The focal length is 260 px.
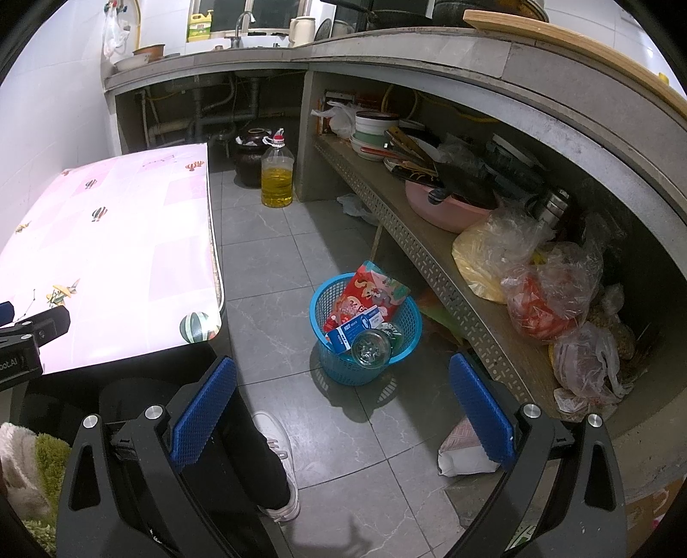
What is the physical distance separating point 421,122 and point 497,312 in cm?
104.2

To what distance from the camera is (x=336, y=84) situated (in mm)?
891

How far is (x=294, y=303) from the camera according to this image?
0.847 metres

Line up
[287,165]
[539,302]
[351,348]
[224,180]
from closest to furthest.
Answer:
[539,302], [351,348], [287,165], [224,180]

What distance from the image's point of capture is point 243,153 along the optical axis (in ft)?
3.891

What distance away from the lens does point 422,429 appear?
600mm

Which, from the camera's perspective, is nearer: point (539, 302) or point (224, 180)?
point (539, 302)

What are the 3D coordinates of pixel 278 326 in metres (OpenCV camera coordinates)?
(-0.189, 0.132, 0.778)

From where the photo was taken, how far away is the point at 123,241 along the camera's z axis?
0.264m

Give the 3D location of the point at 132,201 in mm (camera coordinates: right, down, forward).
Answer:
(-354, -138, 332)

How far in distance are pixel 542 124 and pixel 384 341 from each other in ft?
1.336

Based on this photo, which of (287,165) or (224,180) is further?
(224,180)

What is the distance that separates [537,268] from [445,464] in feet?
1.655

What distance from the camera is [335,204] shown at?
131.7 centimetres

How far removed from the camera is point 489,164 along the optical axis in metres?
0.624

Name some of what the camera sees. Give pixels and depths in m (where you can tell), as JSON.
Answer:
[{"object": "white bag", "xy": [464, 450], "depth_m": 0.460}, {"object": "dark jar", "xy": [249, 156], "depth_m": 1.183}, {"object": "clear plastic bottle", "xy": [371, 351]}, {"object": "oil bottle", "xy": [277, 176], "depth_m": 1.141}, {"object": "low shelf", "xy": [429, 253], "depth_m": 0.513}, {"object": "blue plastic basket", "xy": [403, 328]}]

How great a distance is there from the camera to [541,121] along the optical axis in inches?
7.58

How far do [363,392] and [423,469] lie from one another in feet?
0.893
